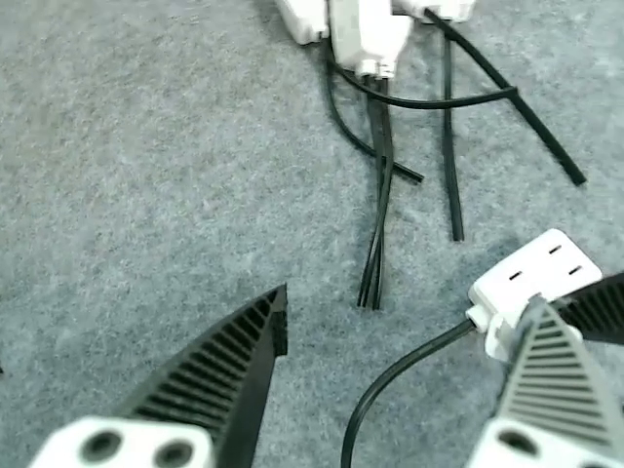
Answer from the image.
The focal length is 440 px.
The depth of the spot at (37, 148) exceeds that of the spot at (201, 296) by 1.8 inches.
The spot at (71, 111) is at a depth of 11.0 inches.
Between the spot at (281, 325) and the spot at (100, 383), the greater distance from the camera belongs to the spot at (100, 383).
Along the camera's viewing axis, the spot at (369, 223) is 9.0 inches out.
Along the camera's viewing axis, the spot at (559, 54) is 9.5 inches out.
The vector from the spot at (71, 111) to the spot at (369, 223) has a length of 7.9 inches.
